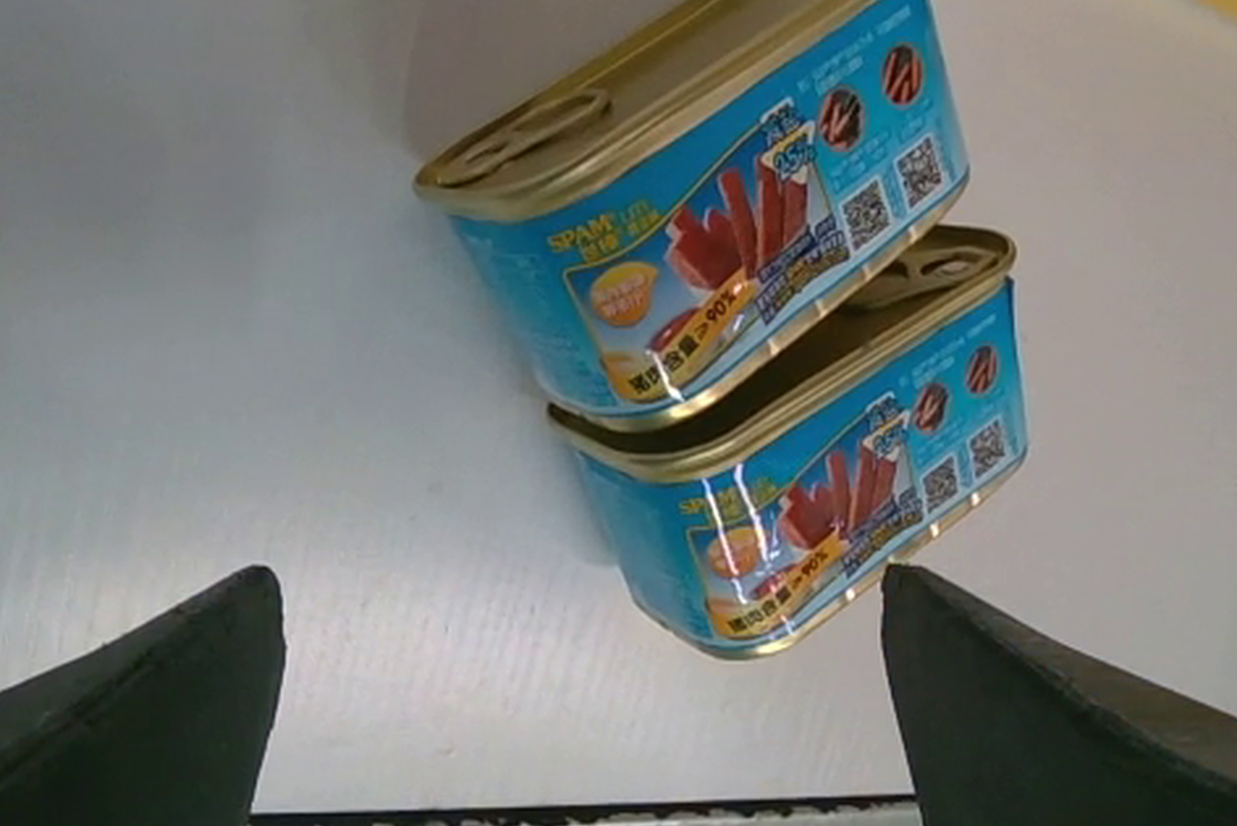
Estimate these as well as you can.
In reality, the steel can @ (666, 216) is 0.093 m wide.
